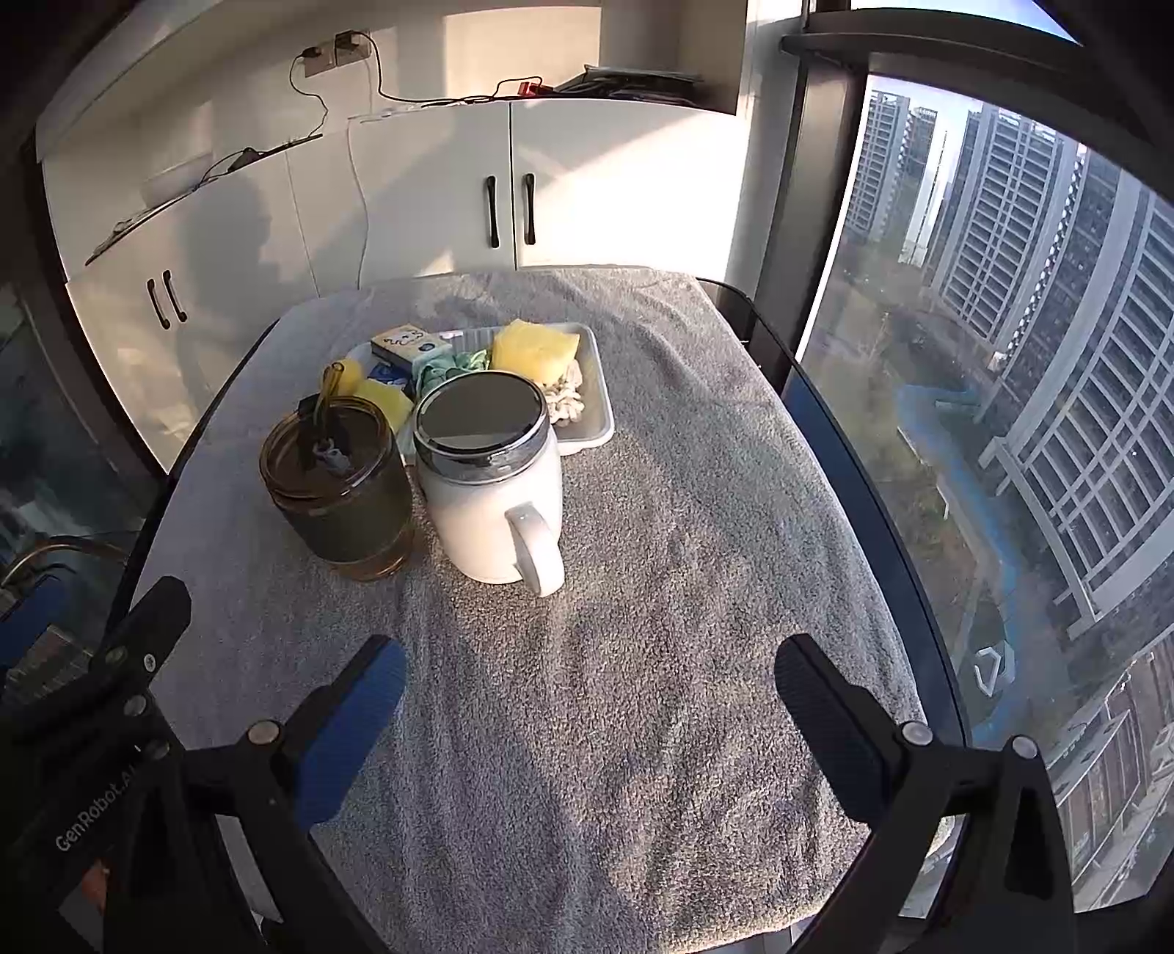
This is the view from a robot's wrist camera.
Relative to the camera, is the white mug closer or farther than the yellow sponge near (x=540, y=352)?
Closer.
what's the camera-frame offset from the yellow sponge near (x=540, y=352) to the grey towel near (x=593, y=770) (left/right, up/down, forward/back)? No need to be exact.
Right by 4 cm; down by 29 cm; back by 15 cm.
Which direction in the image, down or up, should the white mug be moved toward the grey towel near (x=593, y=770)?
Down.
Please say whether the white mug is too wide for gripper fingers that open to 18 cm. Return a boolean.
False
